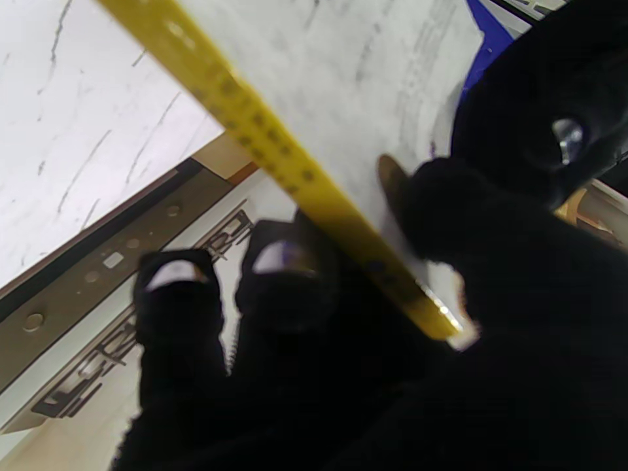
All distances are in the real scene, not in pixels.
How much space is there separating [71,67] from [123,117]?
0.089m

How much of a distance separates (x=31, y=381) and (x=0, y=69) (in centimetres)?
37.7

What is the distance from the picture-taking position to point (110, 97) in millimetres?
321

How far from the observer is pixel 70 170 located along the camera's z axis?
1.091 ft

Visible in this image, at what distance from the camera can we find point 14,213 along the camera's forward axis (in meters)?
0.299

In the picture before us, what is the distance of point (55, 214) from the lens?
350 millimetres

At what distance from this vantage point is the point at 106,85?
31.0 cm

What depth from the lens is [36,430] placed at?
39.3 centimetres

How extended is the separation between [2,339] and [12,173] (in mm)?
277

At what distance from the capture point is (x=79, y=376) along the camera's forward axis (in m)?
0.437

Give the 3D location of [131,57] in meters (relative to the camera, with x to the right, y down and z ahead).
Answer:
(-0.168, -0.165, 0.315)

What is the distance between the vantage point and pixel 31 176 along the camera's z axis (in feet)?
0.962

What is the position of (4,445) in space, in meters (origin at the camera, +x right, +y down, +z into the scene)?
(-0.350, 0.238, 0.373)

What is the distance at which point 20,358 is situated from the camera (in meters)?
0.418

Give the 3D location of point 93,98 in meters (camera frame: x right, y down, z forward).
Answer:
(-0.197, -0.123, 0.302)
